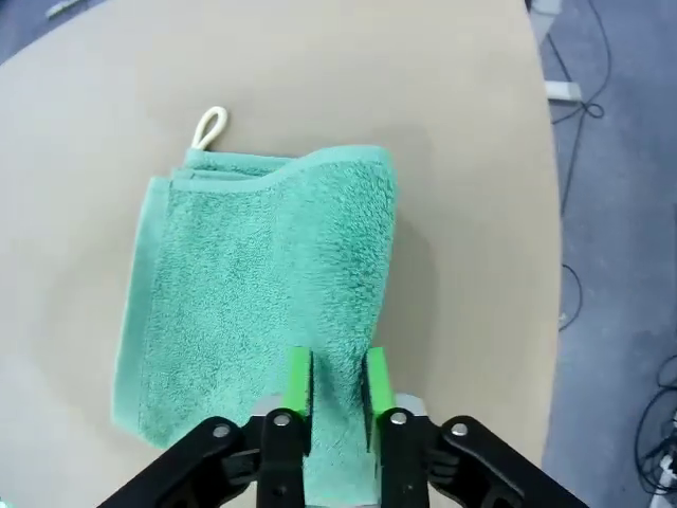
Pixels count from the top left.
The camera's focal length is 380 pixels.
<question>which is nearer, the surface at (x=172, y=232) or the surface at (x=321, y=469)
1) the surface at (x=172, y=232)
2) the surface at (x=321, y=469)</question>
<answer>2</answer>
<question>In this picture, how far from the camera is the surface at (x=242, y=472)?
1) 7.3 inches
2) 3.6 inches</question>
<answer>2</answer>
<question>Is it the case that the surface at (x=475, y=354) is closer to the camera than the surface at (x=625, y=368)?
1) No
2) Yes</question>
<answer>2</answer>
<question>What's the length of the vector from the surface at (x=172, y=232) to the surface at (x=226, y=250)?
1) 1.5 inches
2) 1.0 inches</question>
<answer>1</answer>
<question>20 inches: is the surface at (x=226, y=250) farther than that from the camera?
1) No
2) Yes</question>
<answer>1</answer>
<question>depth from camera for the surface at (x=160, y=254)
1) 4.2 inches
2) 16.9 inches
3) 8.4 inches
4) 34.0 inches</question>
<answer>3</answer>
